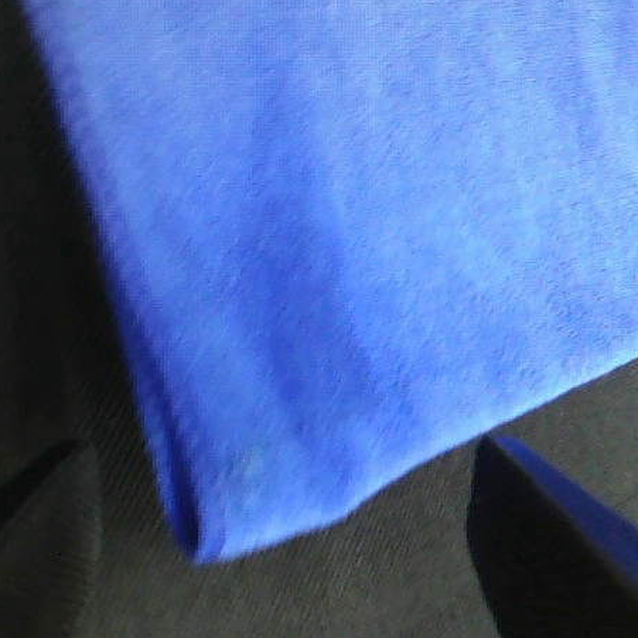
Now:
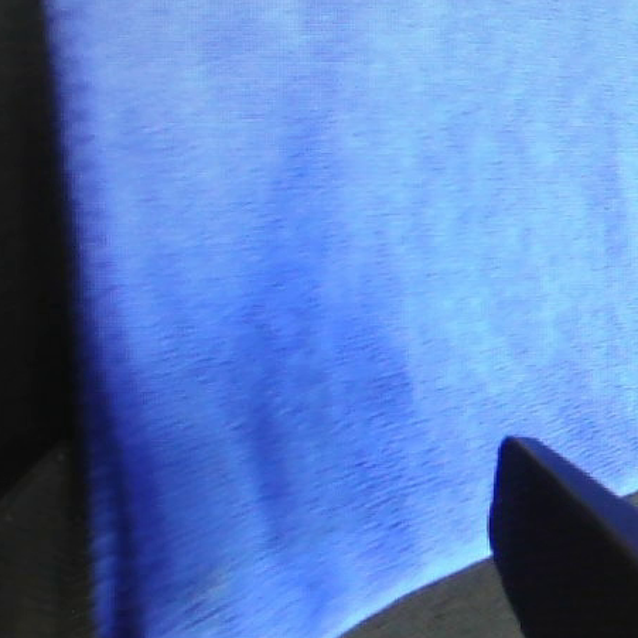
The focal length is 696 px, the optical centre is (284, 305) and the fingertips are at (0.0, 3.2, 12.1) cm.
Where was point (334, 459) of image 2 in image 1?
[341, 356]
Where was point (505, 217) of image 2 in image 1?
[476, 128]
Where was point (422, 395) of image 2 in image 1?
[415, 296]
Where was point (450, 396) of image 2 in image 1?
[441, 295]
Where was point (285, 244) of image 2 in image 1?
[271, 181]
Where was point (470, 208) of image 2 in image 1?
[440, 125]
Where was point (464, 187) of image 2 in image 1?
[432, 106]
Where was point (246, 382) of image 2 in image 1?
[255, 301]
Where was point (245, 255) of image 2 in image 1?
[237, 194]
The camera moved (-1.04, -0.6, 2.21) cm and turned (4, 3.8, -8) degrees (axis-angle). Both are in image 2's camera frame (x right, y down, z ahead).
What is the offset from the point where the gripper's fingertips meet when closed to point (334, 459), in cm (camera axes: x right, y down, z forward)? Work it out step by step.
Match in image 1: (341, 356)
Lens distortion: small
Corrected for the turn = (341, 356) rotated by (-4, -3.8, 8) degrees = (284, 409)
Parallax in x = 284 − 334 = -50 px
Pixels from centre = 284 − 284 = 0 px
Depth = (focal length × move right − pixels from centre × move ahead) ÷ parallax = (696 × (-1.04) − 0 × 2.21) ÷ (-50) = (-723.84 − 0) ÷ (-50) = -723.84 ÷ (-50) = 14.5 cm
Right of the camera = (x − centre x) × depth ÷ focal length = (334 − 284) × 14.5 ÷ 696 = 1.0 cm
Down from the camera = (y − centre y) × depth ÷ focal length = (459 − 305) × 14.5 ÷ 696 = 3.2 cm
From the fingertips = (right, down, depth) − fingertips = (1.0, 3.2, 14.5) − (0.0, 3.2, 12.1) = (1.0, 0.0, 2.4) cm
Is that point where the fingertips would close? no
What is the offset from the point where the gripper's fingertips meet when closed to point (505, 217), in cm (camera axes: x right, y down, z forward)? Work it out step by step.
Match in image 1: (476, 128)
Lens distortion: small
Corrected for the turn = (476, 128) rotated by (-4, -3.8, 8) degrees = (444, 206)
Parallax in x = 444 − 505 = -61 px
Pixels from centre = 444 − 284 = 160 px
Depth = (focal length × move right − pixels from centre × move ahead) ÷ parallax = (696 × (-1.04) − 160 × 2.21) ÷ (-61) = (-723.84 − 353.6) ÷ (-61) = -1077.44 ÷ (-61) = 17.7 cm
Right of the camera = (x − centre x) × depth ÷ focal length = (505 − 284) × 17.7 ÷ 696 = 5.6 cm
Down from the camera = (y − centre y) × depth ÷ focal length = (217 − 305) × 17.7 ÷ 696 = -2.2 cm
From the fingertips = (right, down, depth) − fingertips = (5.6, -2.2, 17.7) − (0.0, 3.2, 12.1) = (5.6, -5.4, 5.6) cm
Is that point where the fingertips would close? no
